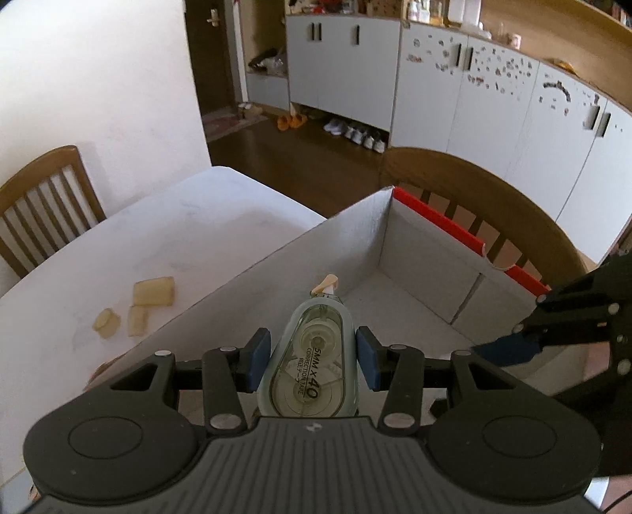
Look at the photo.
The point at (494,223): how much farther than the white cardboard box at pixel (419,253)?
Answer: The camera's distance to the point at (494,223) is greater than its distance to the white cardboard box at pixel (419,253) by 16.7 centimetres.
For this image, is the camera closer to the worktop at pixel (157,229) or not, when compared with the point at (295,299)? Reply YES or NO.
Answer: NO
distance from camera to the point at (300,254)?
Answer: The image puts the point at (300,254) at a depth of 20.6 centimetres.
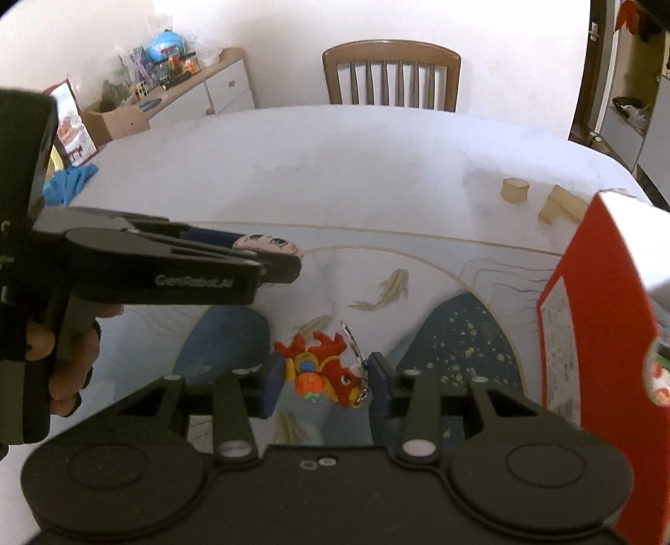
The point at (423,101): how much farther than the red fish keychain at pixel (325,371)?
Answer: The camera's distance to the point at (423,101) is greater than its distance to the red fish keychain at pixel (325,371) by 78.6 centimetres.
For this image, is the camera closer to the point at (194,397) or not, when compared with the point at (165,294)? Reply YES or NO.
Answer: YES
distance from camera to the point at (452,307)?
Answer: The image puts the point at (452,307) at a depth of 21.5 centimetres.
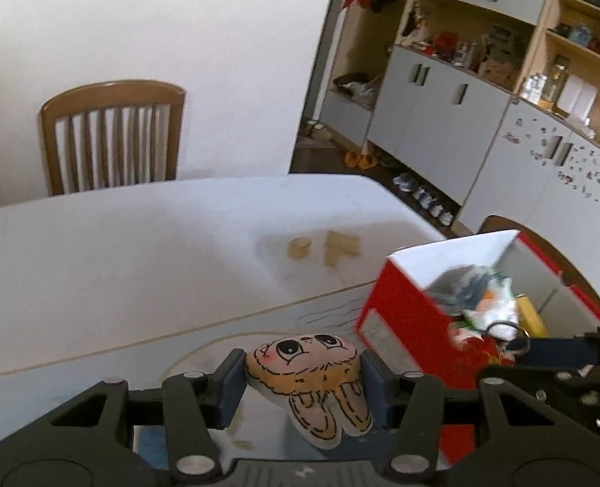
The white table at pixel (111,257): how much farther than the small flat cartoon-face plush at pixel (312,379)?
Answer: The camera's distance to the white table at pixel (111,257) is greater than its distance to the small flat cartoon-face plush at pixel (312,379) by 27.7 centimetres.
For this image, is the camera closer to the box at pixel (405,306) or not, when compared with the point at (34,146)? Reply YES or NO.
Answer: YES
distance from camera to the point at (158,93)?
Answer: The image puts the point at (158,93) at a depth of 99.1 centimetres.
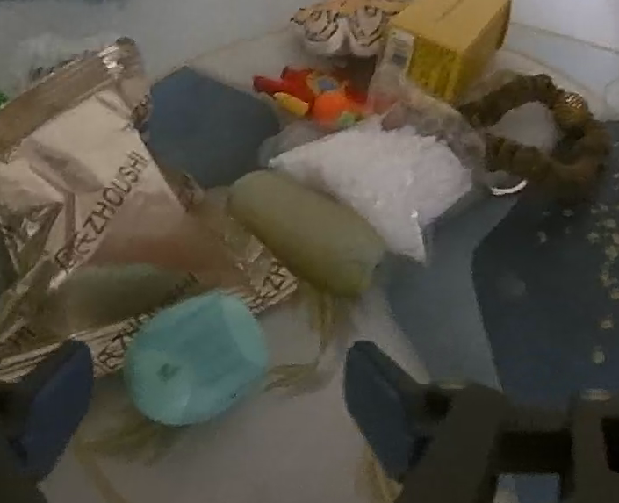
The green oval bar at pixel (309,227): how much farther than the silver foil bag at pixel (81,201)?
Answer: The camera's distance to the green oval bar at pixel (309,227) is greater than its distance to the silver foil bag at pixel (81,201) by 2.7 centimetres.
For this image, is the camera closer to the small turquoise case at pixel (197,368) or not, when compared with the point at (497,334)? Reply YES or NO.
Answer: YES
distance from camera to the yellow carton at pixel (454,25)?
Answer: The image puts the yellow carton at pixel (454,25) at a depth of 23.0 centimetres.
